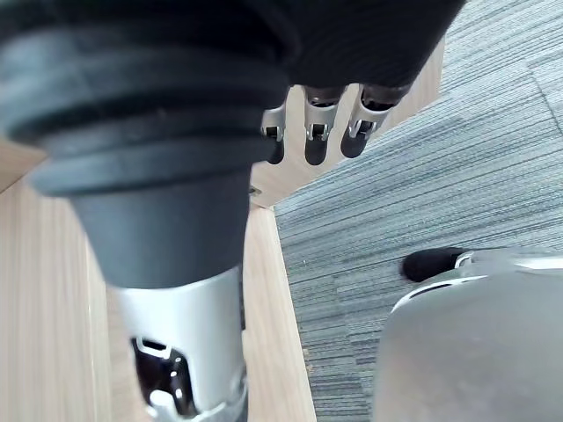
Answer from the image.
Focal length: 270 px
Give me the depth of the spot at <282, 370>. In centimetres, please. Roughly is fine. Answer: 57 centimetres.
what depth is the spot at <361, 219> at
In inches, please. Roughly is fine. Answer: 24 inches.
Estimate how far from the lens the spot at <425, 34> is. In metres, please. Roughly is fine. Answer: 0.06 metres.
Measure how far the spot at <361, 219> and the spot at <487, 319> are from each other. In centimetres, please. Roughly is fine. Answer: 46 centimetres.
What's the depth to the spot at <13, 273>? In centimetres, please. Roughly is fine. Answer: 33 centimetres.
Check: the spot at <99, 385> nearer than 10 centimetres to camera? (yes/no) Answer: No.
